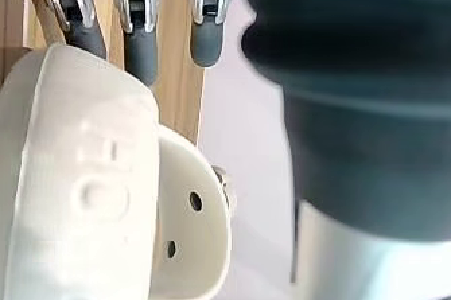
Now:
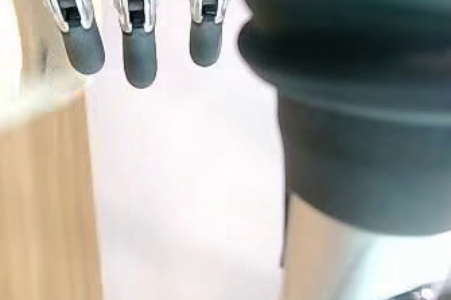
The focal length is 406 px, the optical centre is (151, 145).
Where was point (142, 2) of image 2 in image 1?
on the gripper
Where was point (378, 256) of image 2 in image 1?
on the gripper
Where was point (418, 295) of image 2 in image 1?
on the gripper
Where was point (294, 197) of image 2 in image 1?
on the gripper
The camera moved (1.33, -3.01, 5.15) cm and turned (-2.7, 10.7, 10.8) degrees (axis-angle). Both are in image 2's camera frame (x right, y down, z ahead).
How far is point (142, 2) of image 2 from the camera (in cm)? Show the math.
Same point in image 1: it moves with the camera, so can't triangulate
Estimated depth ~ 14.6 cm
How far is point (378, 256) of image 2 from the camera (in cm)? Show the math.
Same point in image 1: it moves with the camera, so can't triangulate
Estimated depth ~ 6.6 cm
